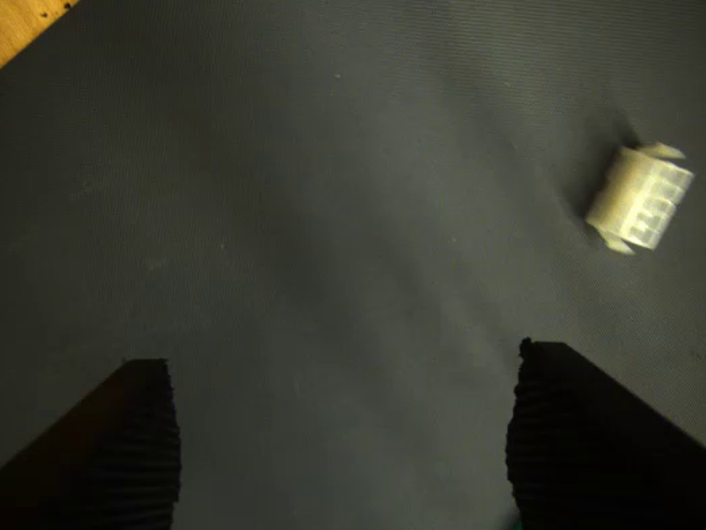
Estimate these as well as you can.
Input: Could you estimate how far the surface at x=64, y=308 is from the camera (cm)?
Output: 26.3
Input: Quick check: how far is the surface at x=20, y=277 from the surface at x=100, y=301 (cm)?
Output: 2.6
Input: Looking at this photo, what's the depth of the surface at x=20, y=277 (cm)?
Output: 26.1
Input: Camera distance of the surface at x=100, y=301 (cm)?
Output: 26.3
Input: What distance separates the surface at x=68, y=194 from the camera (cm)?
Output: 25.4
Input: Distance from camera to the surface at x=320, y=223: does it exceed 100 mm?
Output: yes
